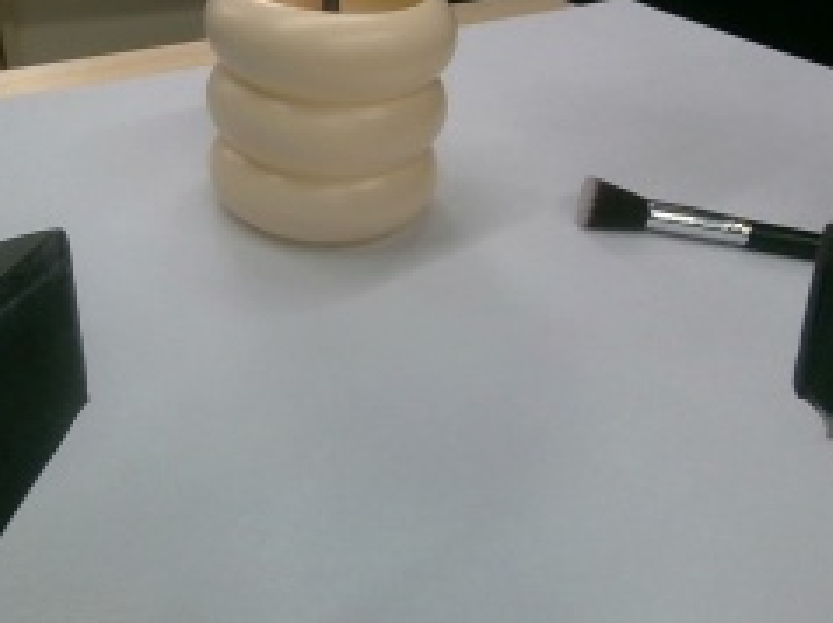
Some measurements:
Question: Could you tell me whether the cream ribbed holder at <323, 78> would fit into a gap 2 in wide? Write 1 for yes and 0 for no.
Answer: 0

Question: Need the farther of the cream ribbed holder at <323, 78> and the brush at <614, 208> from the camera. Reply in plain English.
Answer: Probably the brush.

